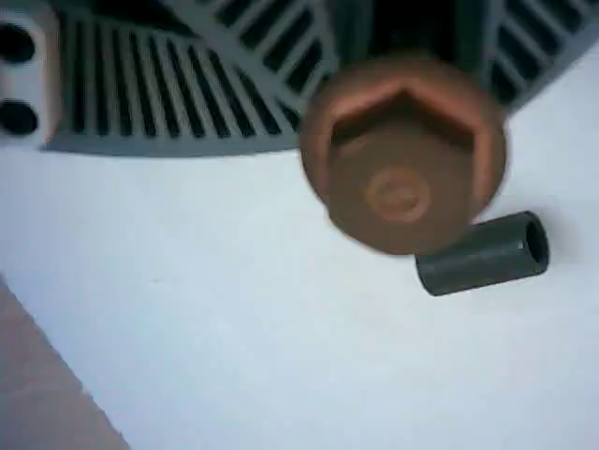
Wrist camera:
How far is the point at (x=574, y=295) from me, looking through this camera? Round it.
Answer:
Approximately 10cm.
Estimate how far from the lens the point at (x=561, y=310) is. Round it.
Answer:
Looks like 11cm.
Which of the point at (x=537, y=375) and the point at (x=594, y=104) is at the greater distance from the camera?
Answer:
The point at (x=537, y=375) lies farther out.
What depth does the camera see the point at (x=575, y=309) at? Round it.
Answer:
Looks like 10cm.
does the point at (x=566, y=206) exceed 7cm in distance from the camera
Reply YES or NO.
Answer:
YES
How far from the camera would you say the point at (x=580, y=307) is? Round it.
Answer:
The point at (x=580, y=307) sits about 10cm away.
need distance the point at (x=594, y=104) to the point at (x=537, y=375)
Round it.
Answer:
Looks like 8cm.
